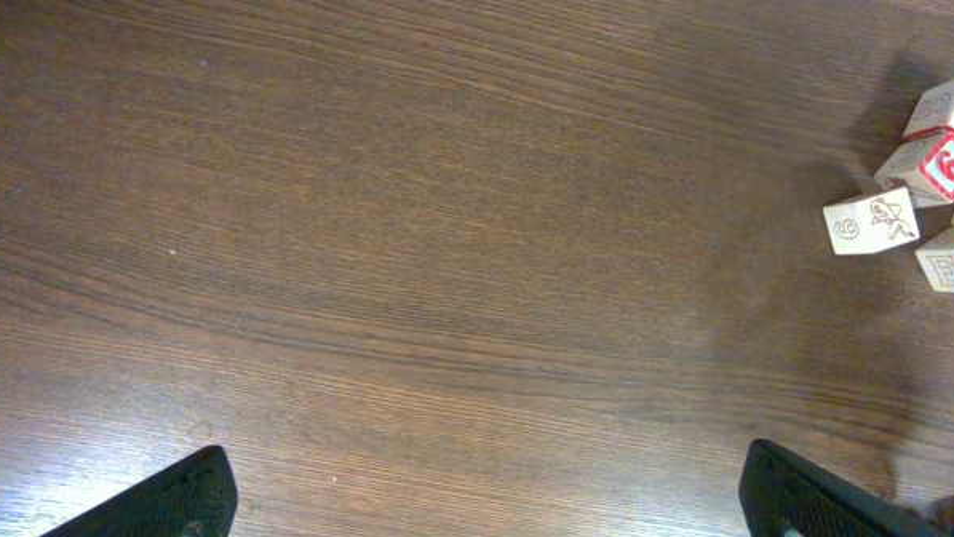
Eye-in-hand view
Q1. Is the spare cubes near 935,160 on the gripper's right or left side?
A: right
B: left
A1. A

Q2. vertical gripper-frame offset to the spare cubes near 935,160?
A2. up 0.010 metres

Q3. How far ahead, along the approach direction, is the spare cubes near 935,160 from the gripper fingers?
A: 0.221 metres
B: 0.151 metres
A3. A

